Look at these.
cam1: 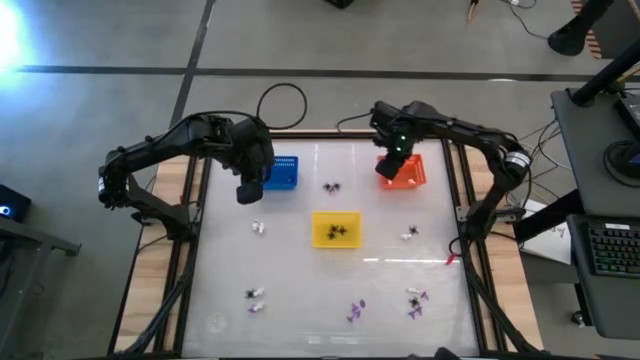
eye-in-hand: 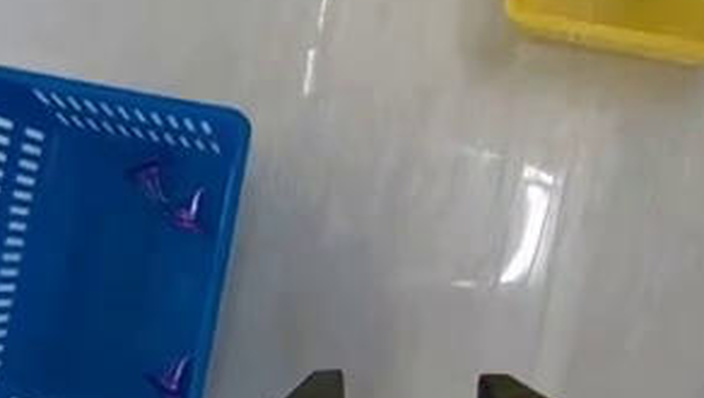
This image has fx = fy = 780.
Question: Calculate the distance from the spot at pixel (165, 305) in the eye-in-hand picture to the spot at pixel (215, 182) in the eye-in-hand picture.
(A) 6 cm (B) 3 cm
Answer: A

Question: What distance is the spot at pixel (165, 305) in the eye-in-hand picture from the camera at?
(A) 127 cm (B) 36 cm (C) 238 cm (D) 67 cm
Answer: B

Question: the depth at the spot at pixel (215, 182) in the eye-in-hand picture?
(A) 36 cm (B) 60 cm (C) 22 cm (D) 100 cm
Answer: A

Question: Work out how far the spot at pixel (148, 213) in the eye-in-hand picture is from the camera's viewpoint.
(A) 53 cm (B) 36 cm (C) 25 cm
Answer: B

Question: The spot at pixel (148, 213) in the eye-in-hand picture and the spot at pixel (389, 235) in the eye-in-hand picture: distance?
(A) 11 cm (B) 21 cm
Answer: A

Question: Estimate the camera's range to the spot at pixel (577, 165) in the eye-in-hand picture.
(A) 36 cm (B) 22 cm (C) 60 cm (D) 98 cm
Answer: A

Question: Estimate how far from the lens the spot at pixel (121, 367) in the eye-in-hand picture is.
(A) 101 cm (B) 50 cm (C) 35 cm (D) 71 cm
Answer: C

